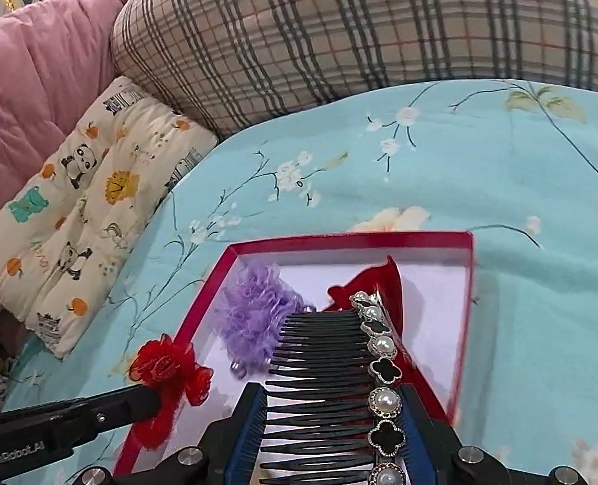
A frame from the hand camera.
In this image, the depth of the comb at <321, 421> is roughly 4.3 inches.
In this image, the depth of the surface at <443, 379> is roughly 6.6 inches.
In this image, the depth of the surface at <376, 137> is roughly 12.9 inches.
In this image, the depth of the surface at <193, 191> is roughly 17.8 inches.
In this image, the depth of the surface at <237, 325> is roughly 9.3 inches.
In this image, the depth of the surface at <386, 404> is roughly 4.0 inches.
